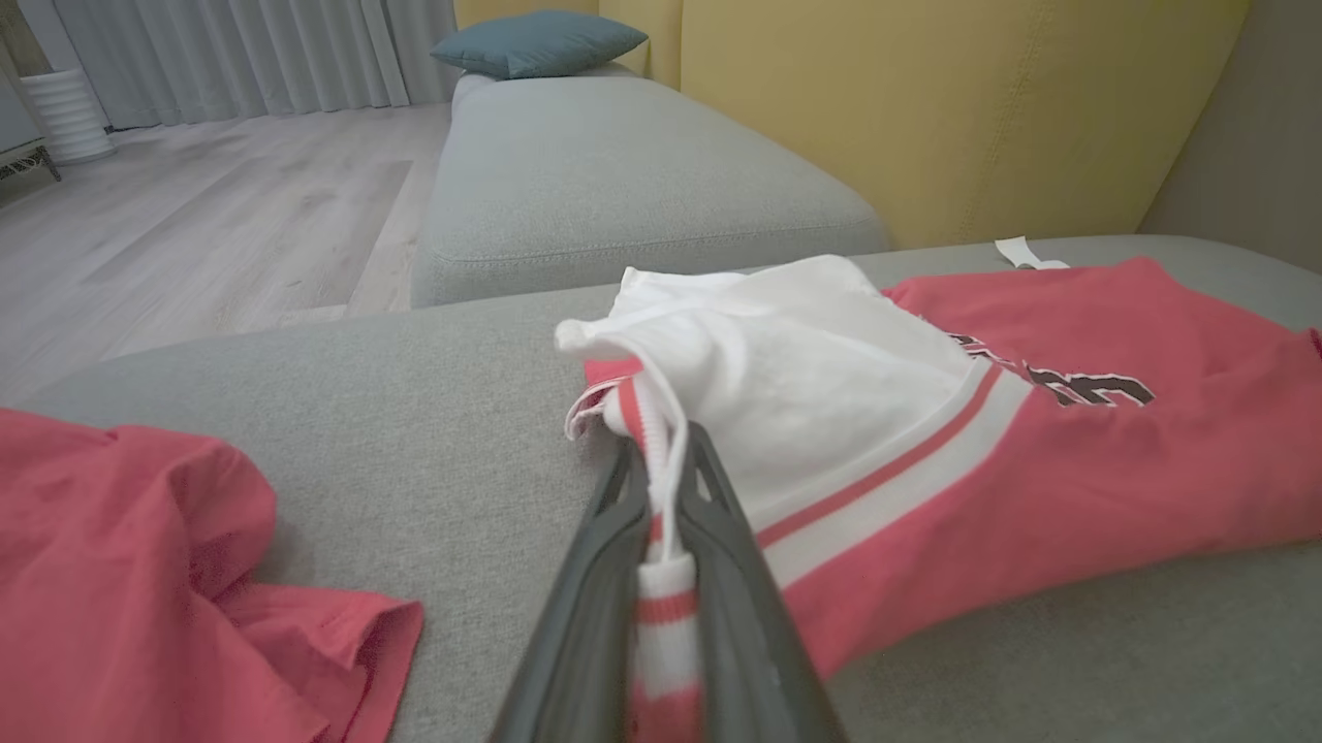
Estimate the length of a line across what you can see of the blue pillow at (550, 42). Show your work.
Actual size ≈ 65.0 cm
Endpoints: (433, 49), (647, 38)
Size in the image = sqrt((647 - 433)^2 + (49 - 38)^2) = 214 px
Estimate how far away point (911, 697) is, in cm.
14.6
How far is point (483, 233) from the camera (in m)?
0.514
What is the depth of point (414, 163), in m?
1.943
